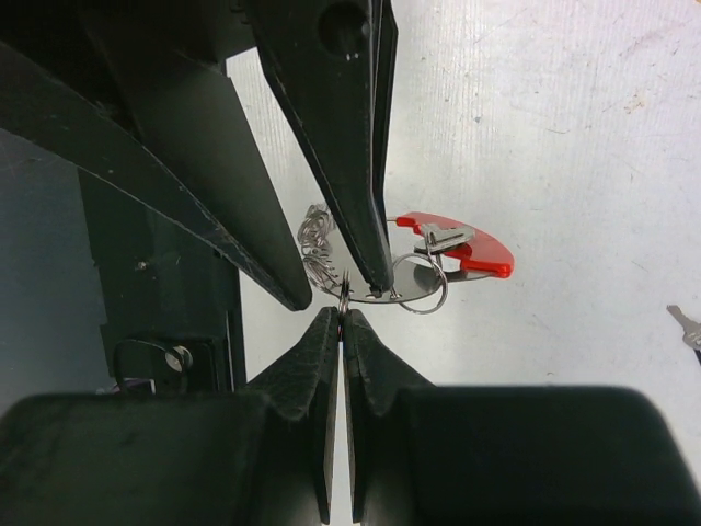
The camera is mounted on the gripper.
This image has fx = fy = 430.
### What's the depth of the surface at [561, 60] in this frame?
It's 35 cm away.

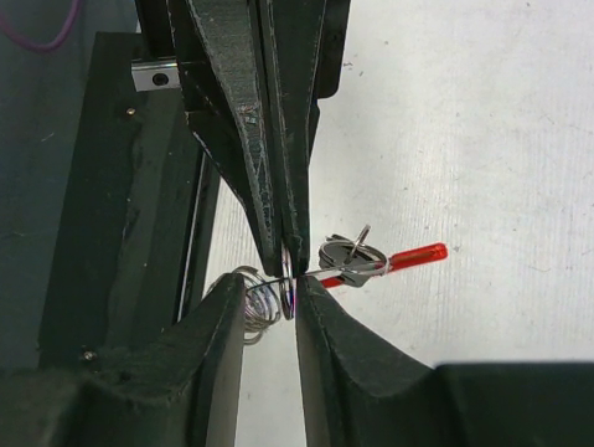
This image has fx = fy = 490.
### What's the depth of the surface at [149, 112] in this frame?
It's 49 cm away.

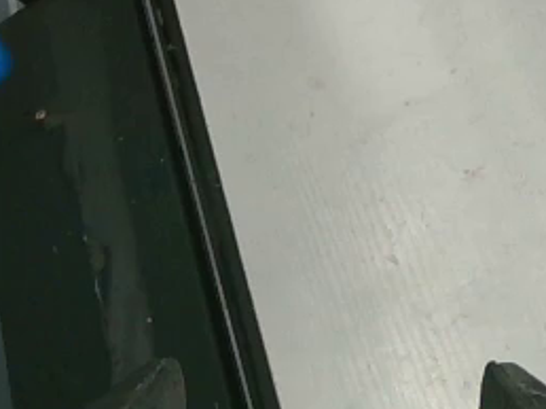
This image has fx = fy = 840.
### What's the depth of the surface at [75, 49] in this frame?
It's 53 cm away.

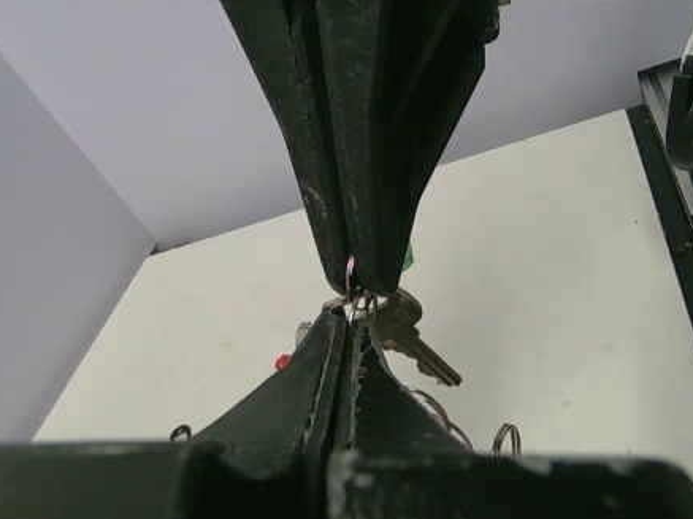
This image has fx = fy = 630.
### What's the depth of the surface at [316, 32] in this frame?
It's 14 cm away.

